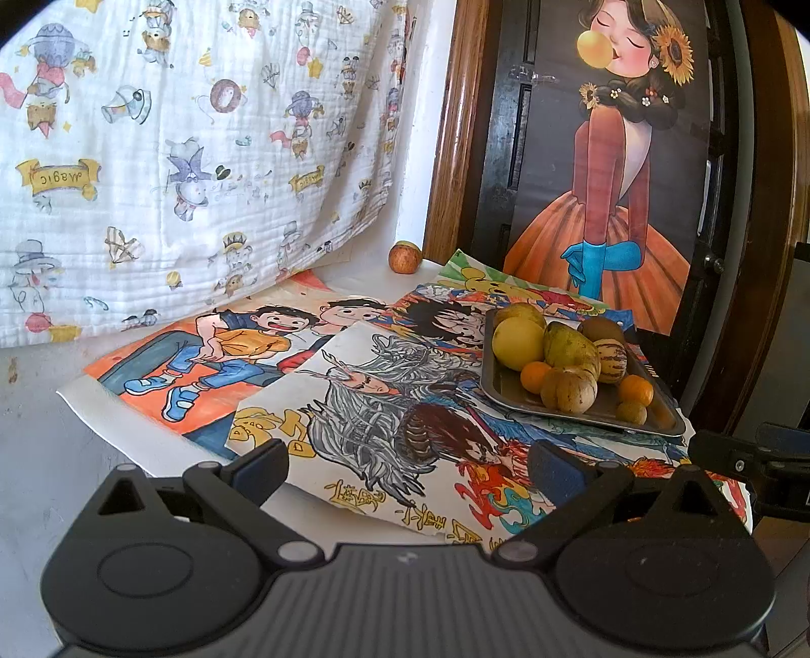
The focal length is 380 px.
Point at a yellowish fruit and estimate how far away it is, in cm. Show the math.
Pixel: (519, 336)
Endpoints: (516, 370), (518, 317)
Span in the image = sqrt((518 - 516)^2 + (370 - 317)^2) = 53 px
Physical span ≈ 5.3 cm
Depth = focal length * physical span / span in the image = 380 * 5.3 / 53 = 38.0 cm
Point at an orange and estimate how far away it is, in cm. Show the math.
Pixel: (535, 371)
Endpoints: (526, 390), (541, 361)
Span in the image = sqrt((541 - 526)^2 + (390 - 361)^2) = 33 px
Physical span ≈ 3.0 cm
Depth = focal length * physical span / span in the image = 380 * 3.0 / 33 = 34.5 cm
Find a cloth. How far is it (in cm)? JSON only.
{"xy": [156, 199], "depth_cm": 23.9}
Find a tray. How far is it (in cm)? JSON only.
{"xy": [662, 407], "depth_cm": 31.0}
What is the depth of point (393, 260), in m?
0.74
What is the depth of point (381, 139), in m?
0.58
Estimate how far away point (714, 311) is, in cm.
91.2
